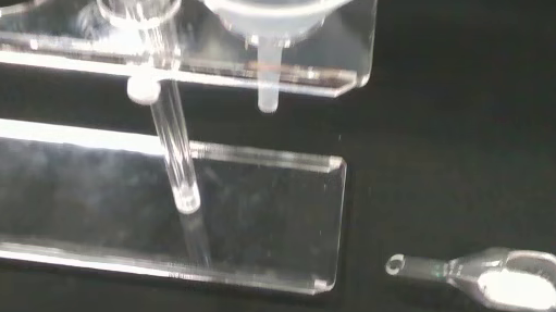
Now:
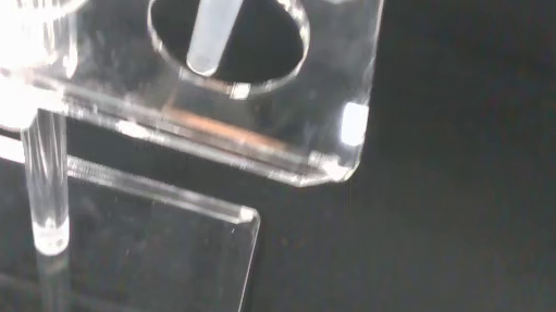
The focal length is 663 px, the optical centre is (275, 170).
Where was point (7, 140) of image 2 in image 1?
[144, 137]
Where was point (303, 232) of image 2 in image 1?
[383, 170]
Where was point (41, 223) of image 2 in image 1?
[178, 186]
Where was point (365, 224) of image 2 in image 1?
[436, 157]
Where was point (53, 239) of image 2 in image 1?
[189, 198]
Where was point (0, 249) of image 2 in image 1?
[153, 214]
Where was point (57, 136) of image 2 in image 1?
[176, 111]
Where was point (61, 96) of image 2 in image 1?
[172, 69]
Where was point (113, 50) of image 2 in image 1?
[199, 35]
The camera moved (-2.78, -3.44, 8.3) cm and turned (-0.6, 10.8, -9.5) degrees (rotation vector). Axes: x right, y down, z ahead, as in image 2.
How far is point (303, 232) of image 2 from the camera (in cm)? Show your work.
In image 1: (383, 170)
Lens distortion: small
Without the rotation = (383, 170) rotated by (0.6, -10.8, 9.5) degrees = (257, 170)
Parallax in y = 170 - 232 = -62 px
Pixels from centre = 170 - 170 = 0 px
Depth = (focal length * move down - pixels from centre * move ahead) / parallax = (663 * (-3.44) - 0 * 8.3) / (-62) = (-2280.72 - 0) / (-62) = -2280.72 / (-62) = 36.8 cm
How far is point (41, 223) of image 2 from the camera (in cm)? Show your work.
In image 1: (178, 186)
Lens distortion: small
Without the rotation = (178, 186) rotated by (0.6, -10.8, 9.5) degrees = (45, 152)
Parallax in y = 152 - 223 = -71 px
Pixels from centre = 152 - 170 = -18 px
Depth = (focal length * move down - pixels from centre * move ahead) / parallax = (663 * (-3.44) - (-18) * 8.3) / (-71) = (-2280.72 - (-149.4)) / (-71) = -2131.32 / (-71) = 30.0 cm
